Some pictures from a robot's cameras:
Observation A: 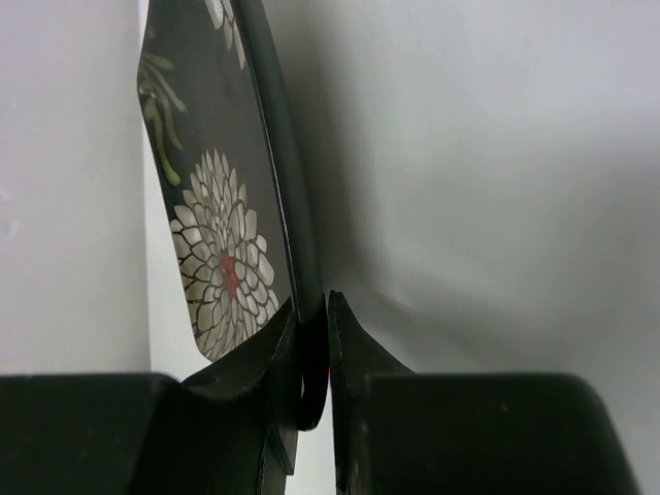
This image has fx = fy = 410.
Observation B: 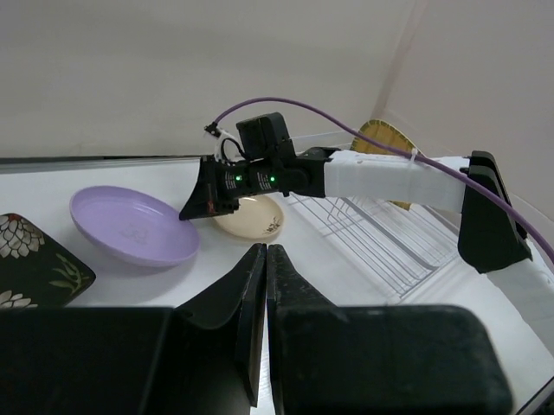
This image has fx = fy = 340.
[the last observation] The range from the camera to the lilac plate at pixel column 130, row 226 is 55.2 cm.
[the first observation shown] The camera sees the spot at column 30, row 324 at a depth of 44.7 cm.
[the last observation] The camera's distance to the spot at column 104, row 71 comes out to 60.7 cm.
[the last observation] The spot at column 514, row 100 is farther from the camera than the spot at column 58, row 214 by 18.8 cm.
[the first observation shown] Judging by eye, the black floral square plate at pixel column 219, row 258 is 22.0 cm from the camera.
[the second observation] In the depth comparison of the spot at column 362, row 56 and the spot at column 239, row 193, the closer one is the spot at column 239, row 193.
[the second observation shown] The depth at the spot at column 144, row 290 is 48.5 cm.
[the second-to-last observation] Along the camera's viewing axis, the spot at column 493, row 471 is 2.9 cm out.
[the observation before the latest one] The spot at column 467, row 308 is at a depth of 11.9 cm.
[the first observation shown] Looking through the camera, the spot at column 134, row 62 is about 40.5 cm away.
